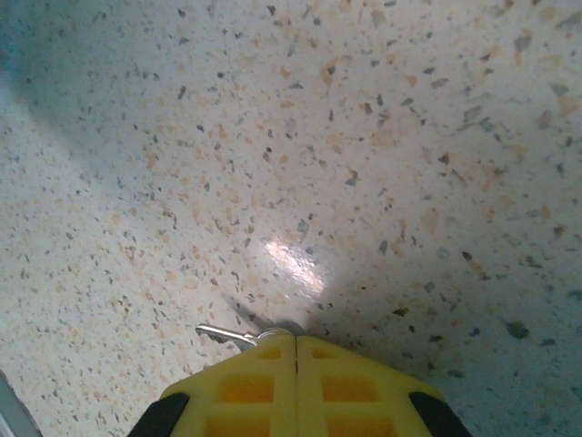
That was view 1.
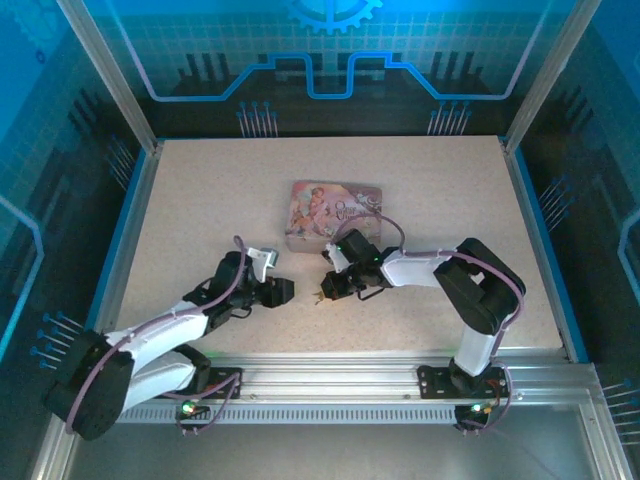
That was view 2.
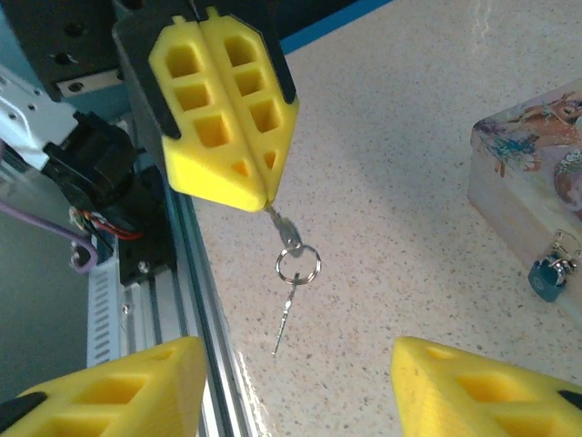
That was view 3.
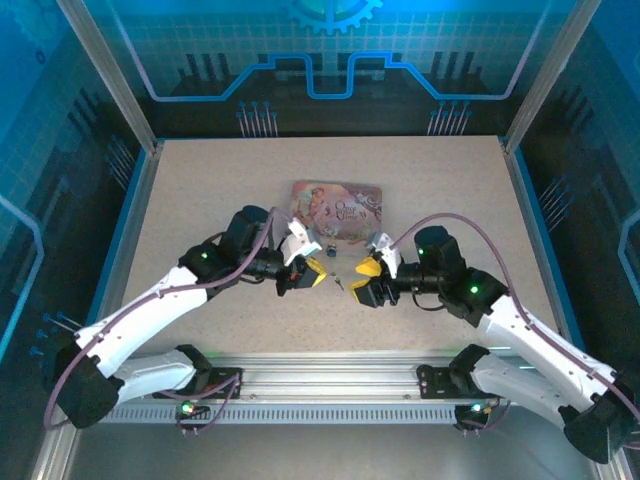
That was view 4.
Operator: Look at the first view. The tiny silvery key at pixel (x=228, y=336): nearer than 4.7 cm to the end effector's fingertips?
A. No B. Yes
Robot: B.
